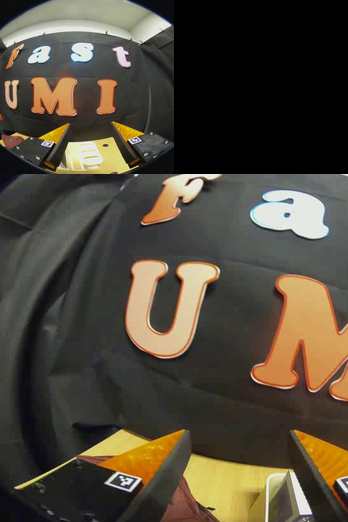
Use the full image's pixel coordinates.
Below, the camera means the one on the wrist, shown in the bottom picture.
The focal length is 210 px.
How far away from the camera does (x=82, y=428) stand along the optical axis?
68.5cm

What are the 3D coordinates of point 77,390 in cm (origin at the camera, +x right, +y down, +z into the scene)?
(-37.9, 17.6, 70.1)

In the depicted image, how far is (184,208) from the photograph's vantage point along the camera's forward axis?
0.549 metres

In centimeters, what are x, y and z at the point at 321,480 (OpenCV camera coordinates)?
(6.0, 7.3, 5.6)

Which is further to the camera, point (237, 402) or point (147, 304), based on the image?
point (147, 304)

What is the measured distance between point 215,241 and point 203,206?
0.185 m

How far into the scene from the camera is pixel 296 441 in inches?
4.13

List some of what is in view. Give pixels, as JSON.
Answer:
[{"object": "book", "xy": [285, 510]}]

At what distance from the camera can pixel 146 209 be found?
2.025ft

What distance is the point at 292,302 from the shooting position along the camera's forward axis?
41.9 cm

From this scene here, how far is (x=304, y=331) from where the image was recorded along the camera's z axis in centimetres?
40.8

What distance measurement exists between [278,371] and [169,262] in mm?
474

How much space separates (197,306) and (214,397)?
0.283 metres

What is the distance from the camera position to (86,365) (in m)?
0.728

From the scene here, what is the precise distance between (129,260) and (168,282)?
0.202m

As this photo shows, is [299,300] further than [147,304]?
No

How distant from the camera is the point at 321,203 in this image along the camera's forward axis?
0.361 metres

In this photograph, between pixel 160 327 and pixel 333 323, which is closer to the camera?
pixel 333 323
